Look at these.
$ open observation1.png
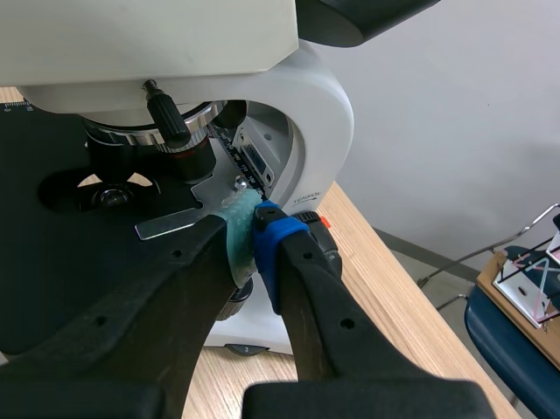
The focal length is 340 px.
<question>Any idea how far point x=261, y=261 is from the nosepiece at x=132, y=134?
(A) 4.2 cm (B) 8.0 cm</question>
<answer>B</answer>
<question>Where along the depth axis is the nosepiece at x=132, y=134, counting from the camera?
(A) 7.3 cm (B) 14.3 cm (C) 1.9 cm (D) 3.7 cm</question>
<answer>B</answer>
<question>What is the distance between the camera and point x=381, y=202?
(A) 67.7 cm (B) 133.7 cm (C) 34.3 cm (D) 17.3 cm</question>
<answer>B</answer>
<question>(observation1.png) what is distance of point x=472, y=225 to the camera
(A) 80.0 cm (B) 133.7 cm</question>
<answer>B</answer>
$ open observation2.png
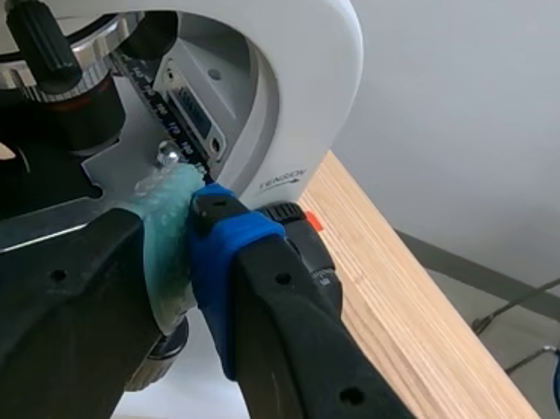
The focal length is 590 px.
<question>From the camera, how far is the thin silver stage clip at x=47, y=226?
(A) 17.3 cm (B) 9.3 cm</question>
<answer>A</answer>
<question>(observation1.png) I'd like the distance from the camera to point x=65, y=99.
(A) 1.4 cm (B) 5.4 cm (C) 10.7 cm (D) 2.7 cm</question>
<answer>C</answer>
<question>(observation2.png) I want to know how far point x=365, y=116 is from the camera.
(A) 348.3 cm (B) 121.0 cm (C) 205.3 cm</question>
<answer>B</answer>
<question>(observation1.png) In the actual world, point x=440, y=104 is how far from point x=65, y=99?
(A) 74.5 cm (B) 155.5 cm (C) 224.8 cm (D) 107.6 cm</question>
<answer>D</answer>
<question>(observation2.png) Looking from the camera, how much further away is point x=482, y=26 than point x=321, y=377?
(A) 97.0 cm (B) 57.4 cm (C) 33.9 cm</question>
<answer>A</answer>
